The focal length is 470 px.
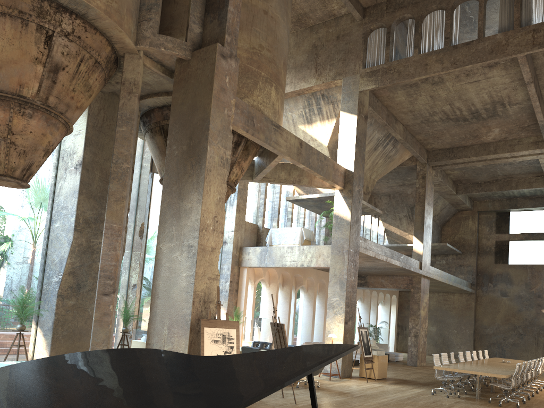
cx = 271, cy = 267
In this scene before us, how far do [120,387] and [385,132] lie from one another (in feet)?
60.3

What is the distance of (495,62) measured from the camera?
13.4 meters

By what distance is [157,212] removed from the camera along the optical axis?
55334 millimetres

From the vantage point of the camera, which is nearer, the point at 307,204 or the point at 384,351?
the point at 307,204

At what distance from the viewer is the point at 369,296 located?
25.6 meters

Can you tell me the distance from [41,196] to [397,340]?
32.7 metres

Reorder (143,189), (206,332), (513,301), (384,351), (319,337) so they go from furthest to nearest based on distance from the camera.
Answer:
(384,351)
(513,301)
(319,337)
(143,189)
(206,332)

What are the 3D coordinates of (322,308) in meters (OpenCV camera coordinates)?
(2.34, 1.93, 21.54)

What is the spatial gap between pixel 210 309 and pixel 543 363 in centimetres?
1262

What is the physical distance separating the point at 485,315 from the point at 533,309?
8.20 feet

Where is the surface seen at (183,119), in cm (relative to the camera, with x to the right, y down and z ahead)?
(-166, -275, 869)

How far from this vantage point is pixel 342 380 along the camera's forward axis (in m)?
13.2

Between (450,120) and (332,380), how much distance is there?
10820 mm

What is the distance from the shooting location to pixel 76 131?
10.4m

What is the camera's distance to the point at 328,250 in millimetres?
14861

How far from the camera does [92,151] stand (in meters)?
10.3

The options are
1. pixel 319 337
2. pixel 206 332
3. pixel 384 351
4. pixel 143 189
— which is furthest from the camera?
pixel 384 351

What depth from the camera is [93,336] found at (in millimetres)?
8203

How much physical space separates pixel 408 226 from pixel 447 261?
3.86m

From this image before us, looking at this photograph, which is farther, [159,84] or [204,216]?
[159,84]

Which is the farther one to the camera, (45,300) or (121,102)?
(45,300)

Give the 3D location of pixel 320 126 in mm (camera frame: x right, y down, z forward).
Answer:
(1699, -4963, 16498)

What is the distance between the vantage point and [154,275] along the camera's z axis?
8.58 meters
